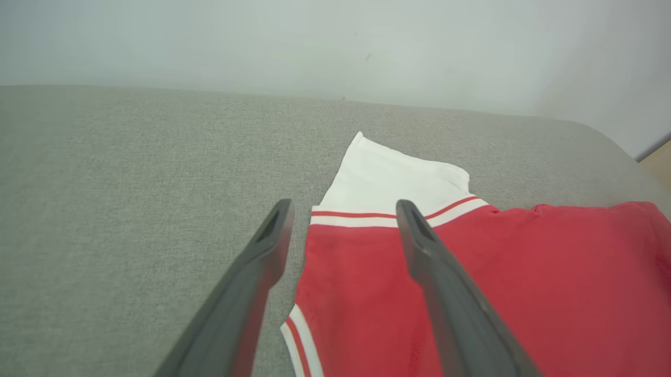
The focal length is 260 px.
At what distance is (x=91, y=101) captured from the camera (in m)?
0.250

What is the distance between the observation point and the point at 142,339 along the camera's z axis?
0.136 metres

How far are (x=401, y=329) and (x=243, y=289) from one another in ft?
0.432

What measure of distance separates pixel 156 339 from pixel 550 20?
721mm

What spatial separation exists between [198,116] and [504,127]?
42.4 centimetres

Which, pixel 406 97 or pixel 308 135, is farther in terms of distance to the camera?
pixel 406 97

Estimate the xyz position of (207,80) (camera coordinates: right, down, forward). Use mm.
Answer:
(-219, -185, 430)

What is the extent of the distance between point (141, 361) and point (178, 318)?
0.081 feet

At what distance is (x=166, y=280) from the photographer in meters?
0.156

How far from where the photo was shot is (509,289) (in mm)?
198

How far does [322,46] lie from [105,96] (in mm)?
310

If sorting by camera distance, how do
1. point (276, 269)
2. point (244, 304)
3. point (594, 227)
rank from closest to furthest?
point (244, 304)
point (276, 269)
point (594, 227)

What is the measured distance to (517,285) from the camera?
0.662 feet

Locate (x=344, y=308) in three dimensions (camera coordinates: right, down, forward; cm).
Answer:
(0.6, 7.6, 16.6)

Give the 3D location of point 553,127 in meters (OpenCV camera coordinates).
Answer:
(0.384, -0.108, 0.446)

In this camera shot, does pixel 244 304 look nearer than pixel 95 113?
Yes

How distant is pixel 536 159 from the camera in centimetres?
34.4

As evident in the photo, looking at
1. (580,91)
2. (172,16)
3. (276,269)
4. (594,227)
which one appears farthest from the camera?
(580,91)

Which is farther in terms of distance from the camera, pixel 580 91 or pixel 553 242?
pixel 580 91

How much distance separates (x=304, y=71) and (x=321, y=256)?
0.375 meters

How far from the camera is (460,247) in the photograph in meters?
0.213

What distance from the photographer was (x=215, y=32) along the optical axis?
1.237 ft

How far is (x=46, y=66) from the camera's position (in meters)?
0.359
